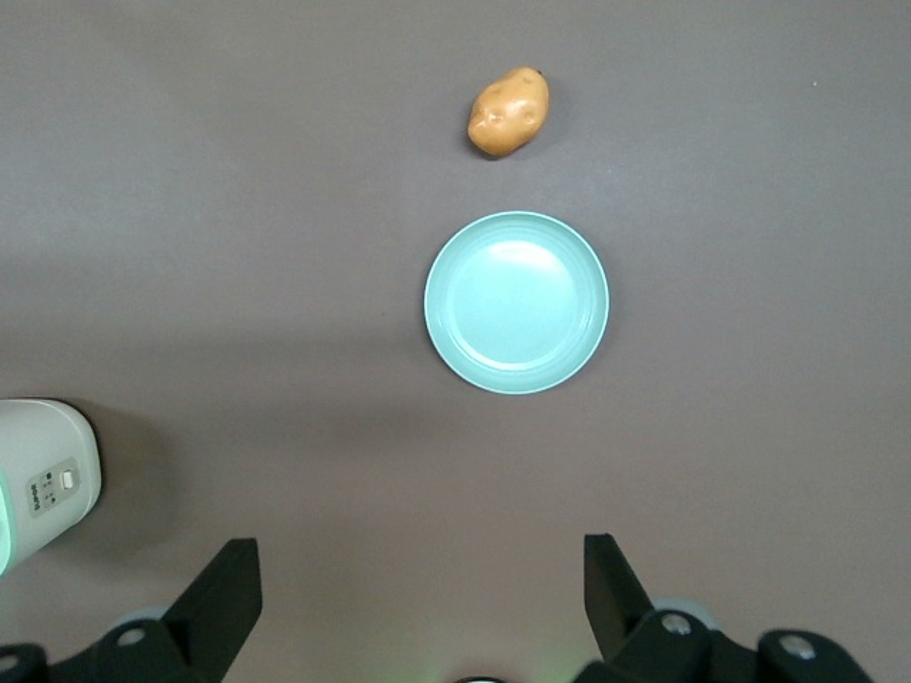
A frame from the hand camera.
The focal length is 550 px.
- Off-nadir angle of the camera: 9 deg
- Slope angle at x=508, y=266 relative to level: 1 deg
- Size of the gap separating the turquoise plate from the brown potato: 2.2 in
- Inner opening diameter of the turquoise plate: 7.1 in
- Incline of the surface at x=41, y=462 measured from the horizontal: 86 deg
